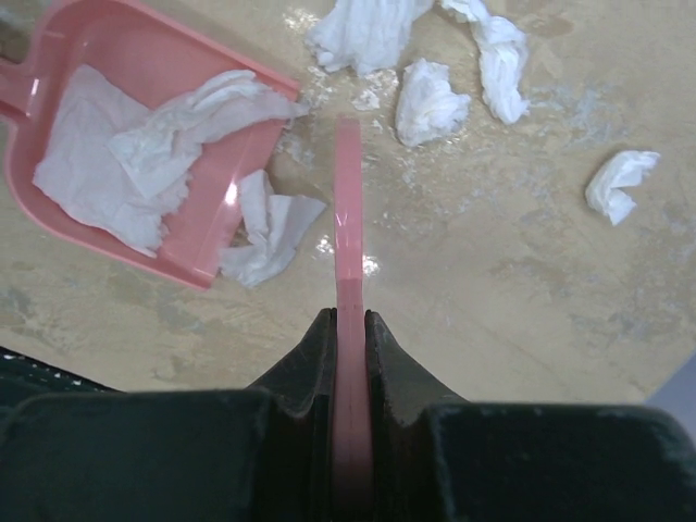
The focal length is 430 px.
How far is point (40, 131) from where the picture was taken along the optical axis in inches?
9.55

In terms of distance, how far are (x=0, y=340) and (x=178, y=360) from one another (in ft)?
0.403

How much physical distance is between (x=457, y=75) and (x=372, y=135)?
64 mm

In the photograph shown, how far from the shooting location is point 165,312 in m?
0.306

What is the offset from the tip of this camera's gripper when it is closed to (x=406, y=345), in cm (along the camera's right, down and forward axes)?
(4.0, 4.3, 18.6)

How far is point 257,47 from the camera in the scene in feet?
0.814

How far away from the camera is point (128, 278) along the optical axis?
29.4cm

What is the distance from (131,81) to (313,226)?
0.139 metres

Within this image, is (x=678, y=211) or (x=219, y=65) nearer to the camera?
(x=219, y=65)

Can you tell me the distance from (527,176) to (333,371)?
0.820 ft

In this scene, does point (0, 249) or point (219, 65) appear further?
point (0, 249)

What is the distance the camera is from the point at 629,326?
349mm

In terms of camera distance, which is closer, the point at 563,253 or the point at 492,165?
the point at 492,165

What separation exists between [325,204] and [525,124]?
0.142 m

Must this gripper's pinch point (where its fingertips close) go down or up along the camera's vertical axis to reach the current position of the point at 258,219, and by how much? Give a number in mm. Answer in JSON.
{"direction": "up", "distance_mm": 50}

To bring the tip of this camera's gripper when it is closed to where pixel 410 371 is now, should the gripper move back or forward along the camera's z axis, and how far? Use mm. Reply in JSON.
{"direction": "back", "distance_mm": 57}

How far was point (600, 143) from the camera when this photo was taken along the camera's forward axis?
28.8 centimetres

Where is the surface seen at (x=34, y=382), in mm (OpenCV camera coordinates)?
(-239, 85, 313)

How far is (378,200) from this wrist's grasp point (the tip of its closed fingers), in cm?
15.5

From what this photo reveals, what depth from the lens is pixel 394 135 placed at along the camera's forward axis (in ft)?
0.901

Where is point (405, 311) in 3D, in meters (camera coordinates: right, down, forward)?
(0.037, 0.033, 0.324)

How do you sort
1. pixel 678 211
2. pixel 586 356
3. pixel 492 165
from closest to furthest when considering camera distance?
pixel 492 165 < pixel 678 211 < pixel 586 356

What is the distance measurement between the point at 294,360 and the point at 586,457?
0.243 feet

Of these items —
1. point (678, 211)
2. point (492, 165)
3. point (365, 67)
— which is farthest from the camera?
point (678, 211)

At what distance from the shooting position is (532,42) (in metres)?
0.261

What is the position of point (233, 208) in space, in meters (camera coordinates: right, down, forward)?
(-0.081, -0.039, 0.282)

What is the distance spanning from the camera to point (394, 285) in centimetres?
31.5
